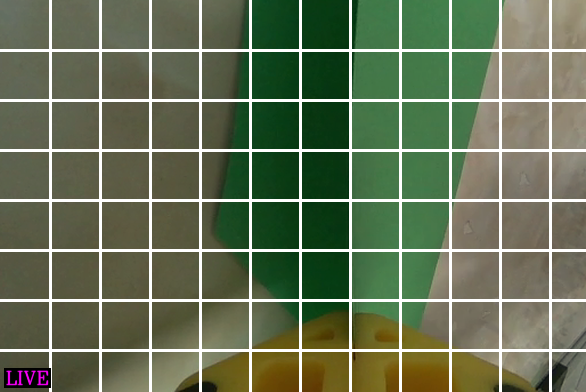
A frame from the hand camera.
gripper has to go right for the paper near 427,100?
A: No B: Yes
B: Yes
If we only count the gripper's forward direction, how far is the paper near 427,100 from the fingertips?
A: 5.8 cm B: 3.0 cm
A: 5.8 cm
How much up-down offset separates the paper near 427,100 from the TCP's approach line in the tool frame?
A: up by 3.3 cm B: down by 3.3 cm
A: up by 3.3 cm
